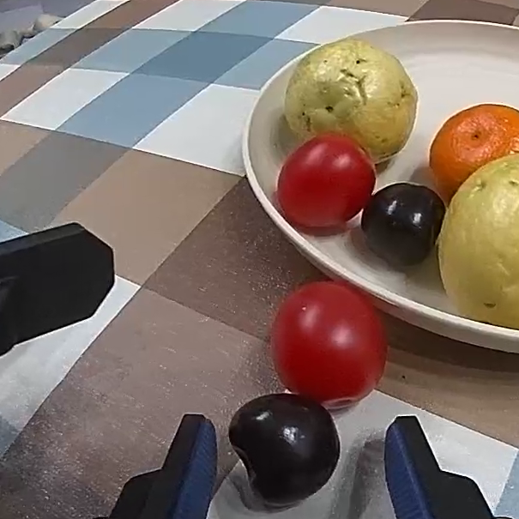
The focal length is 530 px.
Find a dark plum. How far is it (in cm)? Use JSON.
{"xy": [284, 455], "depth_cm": 11.4}
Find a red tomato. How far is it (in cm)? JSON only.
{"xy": [329, 342], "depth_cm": 12.2}
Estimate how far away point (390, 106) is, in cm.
16.6
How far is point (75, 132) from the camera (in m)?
0.254
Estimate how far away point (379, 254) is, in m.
0.161
